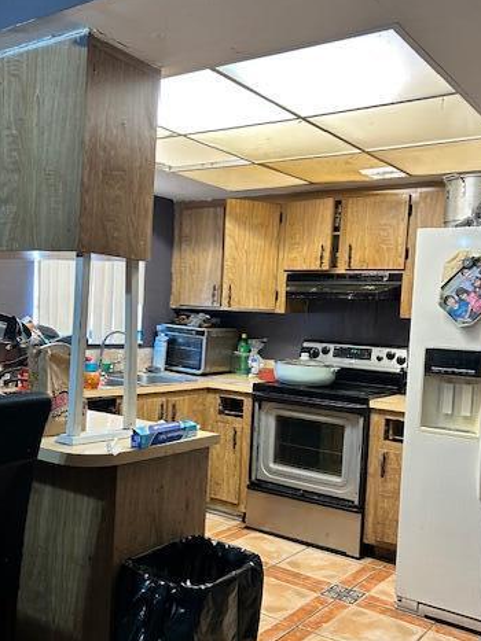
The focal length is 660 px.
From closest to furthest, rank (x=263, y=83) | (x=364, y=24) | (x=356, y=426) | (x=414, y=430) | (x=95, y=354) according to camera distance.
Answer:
(x=364, y=24) → (x=263, y=83) → (x=414, y=430) → (x=356, y=426) → (x=95, y=354)

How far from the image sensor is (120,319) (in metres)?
4.69

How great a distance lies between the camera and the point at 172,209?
16.7 feet

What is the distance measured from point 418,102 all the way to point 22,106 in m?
1.47

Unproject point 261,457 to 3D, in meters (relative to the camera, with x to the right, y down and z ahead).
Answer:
(0.13, 0.85, 4.07)

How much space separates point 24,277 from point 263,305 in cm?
158

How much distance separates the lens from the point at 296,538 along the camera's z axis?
394cm

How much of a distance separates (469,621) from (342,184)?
260cm

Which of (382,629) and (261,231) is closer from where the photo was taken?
(382,629)

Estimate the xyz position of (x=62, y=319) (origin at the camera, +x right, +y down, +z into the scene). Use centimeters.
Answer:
(-115, -1, 424)

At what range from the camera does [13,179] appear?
2.17 m

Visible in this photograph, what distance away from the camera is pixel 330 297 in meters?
4.36

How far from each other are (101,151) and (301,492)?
252 cm

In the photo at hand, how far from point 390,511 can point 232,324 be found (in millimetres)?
2069

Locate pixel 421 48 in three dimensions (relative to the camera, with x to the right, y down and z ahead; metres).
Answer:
(0.55, -0.82, 2.10)

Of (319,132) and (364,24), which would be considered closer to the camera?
(364,24)

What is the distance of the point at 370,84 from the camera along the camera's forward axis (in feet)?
8.16

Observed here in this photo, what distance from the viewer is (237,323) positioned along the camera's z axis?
16.9 ft

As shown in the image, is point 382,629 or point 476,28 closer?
point 476,28

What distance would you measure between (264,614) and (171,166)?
2507 mm

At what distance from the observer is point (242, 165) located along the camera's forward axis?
12.5 feet

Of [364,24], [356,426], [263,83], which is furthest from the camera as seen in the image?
[356,426]

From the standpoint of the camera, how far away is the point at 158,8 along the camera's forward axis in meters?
1.88
